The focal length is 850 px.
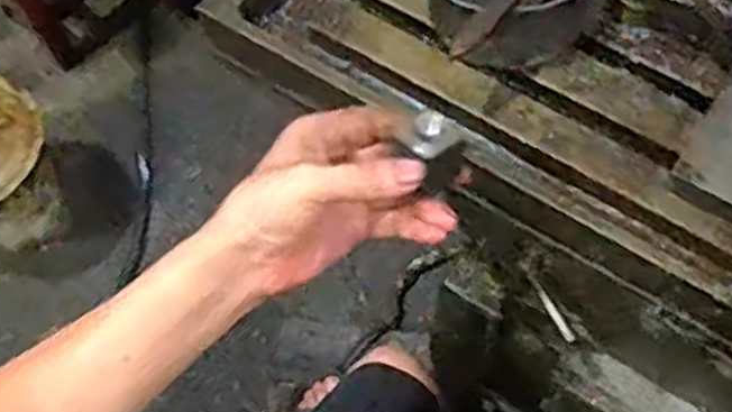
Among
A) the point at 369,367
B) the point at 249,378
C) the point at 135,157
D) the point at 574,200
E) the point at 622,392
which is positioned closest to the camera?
the point at 574,200

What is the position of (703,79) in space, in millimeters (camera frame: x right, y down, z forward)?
(226, -84, 570)

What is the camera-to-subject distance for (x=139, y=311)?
419 millimetres

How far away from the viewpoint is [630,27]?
0.582 meters

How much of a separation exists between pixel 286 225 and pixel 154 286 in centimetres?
7.2

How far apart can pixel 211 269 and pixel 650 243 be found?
275 millimetres

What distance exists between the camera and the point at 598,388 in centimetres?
64.9

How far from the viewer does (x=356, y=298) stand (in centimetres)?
144.3

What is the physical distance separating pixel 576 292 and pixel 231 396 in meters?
0.887

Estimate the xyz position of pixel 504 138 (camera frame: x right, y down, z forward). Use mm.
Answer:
(92, -43, 562)

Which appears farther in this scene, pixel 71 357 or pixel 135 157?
pixel 135 157

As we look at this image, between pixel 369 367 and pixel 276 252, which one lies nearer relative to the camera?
pixel 276 252

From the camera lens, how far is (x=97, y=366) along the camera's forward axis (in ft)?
1.354

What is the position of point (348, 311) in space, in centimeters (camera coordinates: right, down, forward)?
(-2.9, 18.3, 144.0)

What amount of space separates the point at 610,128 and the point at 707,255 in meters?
0.104

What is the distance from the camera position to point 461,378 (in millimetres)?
870

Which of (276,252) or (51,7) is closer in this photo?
(276,252)

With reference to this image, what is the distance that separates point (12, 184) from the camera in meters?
1.347

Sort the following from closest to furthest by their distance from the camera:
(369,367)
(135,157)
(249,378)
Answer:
(369,367) → (249,378) → (135,157)

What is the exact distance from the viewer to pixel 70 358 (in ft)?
1.350

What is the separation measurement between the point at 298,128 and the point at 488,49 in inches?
7.08

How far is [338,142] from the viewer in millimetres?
464

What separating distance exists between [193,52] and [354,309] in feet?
1.921
